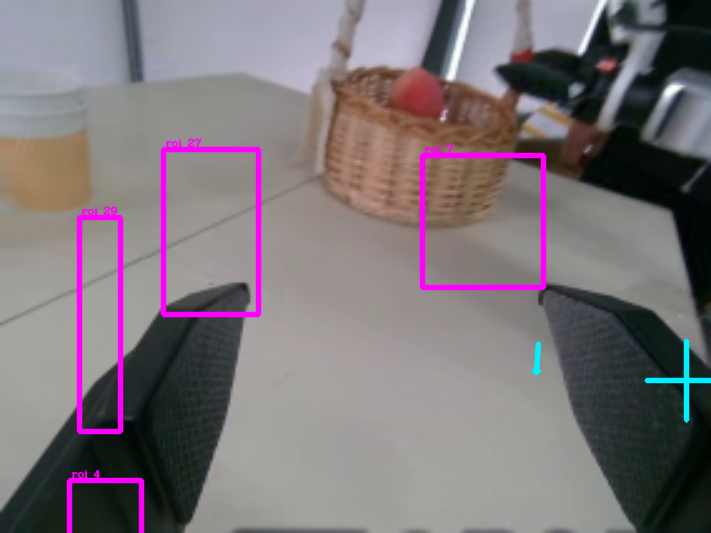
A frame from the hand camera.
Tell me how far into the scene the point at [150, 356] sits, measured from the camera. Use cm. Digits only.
7
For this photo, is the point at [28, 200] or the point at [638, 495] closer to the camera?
point at [638, 495]
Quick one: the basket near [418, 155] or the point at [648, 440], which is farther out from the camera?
basket near [418, 155]
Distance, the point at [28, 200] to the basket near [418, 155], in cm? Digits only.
32
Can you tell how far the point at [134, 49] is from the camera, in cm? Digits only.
82
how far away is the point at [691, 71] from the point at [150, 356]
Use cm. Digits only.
44
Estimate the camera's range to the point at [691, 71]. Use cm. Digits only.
34
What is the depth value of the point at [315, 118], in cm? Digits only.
46
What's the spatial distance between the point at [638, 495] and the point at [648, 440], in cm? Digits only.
1
